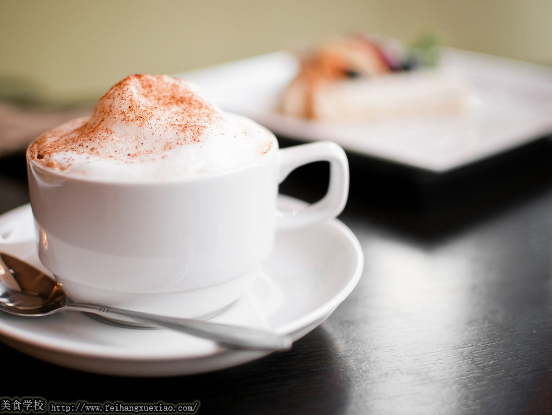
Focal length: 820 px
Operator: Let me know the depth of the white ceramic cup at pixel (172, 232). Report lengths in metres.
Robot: About 0.291 m
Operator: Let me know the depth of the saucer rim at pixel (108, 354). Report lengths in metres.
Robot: About 0.260 m
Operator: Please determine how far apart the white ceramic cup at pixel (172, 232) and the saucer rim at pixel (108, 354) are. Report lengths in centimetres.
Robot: About 5.2 cm
